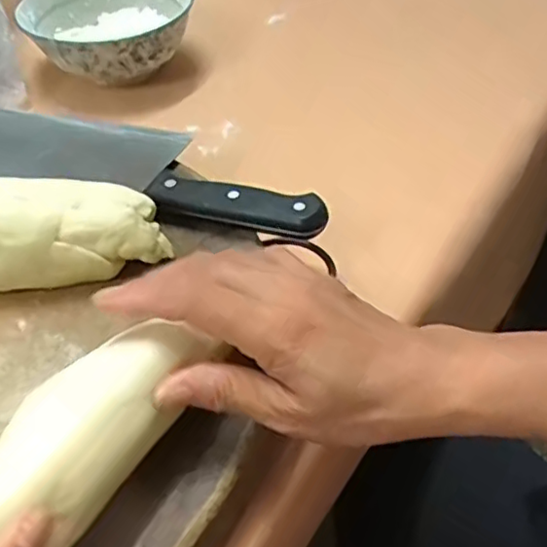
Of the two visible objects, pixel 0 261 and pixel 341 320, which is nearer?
pixel 341 320

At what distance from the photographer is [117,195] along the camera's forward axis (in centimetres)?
35.2

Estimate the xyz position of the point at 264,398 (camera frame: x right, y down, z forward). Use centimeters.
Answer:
(-0.3, 5.0, 26.0)

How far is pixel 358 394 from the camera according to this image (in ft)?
0.834

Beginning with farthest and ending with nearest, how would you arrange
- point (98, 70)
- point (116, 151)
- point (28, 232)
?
1. point (98, 70)
2. point (116, 151)
3. point (28, 232)

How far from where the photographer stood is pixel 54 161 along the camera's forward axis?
1.424 feet

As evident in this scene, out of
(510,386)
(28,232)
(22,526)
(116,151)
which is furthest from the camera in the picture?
(116,151)

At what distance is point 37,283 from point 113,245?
4.6cm

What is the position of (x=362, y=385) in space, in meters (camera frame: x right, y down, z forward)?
(0.036, 0.045, 0.254)

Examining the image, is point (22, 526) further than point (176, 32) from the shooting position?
No

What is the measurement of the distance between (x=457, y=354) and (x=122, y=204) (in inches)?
7.63

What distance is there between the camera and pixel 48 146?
44.8 centimetres

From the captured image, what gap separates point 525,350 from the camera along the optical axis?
0.879 feet

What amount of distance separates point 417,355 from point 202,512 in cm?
11.0

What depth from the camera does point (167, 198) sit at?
15.06 inches

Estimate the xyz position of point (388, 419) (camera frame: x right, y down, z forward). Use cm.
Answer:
(4.7, 6.0, 25.8)

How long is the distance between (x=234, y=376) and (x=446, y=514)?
25.7 cm

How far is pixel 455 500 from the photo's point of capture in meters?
0.437

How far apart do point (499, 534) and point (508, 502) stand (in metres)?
0.022

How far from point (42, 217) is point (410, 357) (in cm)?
20.0

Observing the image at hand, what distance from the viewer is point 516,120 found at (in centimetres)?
49.8

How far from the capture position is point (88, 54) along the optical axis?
0.519m

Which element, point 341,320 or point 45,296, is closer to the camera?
point 341,320
